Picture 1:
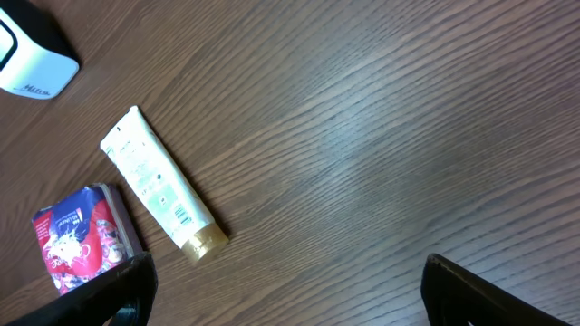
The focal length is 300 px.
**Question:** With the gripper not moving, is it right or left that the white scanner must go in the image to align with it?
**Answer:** Right.

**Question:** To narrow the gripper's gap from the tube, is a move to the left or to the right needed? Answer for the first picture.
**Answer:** Left.

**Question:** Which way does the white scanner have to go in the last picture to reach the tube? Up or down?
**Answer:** Down.

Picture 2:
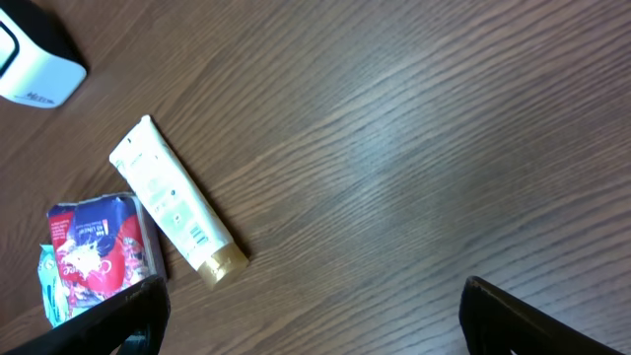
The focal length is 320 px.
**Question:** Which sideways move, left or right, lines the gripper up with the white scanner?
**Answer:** Left.

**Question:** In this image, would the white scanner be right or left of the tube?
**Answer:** Left.

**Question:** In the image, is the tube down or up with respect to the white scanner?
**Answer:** Down.

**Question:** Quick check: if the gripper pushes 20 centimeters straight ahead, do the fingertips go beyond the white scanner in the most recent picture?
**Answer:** No.

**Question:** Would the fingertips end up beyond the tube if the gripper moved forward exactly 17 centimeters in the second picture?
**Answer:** No.

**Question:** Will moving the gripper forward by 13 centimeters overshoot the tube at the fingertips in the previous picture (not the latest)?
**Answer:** No.

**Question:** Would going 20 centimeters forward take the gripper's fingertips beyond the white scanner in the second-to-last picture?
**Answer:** No.

